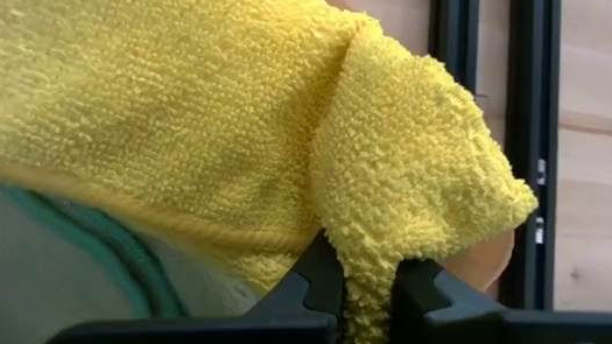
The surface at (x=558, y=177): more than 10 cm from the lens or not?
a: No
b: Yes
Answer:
b
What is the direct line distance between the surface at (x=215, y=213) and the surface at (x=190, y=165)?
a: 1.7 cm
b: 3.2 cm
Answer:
a
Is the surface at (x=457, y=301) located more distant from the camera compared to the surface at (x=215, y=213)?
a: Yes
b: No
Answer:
b
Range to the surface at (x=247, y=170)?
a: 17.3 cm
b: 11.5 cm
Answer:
b
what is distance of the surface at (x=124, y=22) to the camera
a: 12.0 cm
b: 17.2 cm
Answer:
a
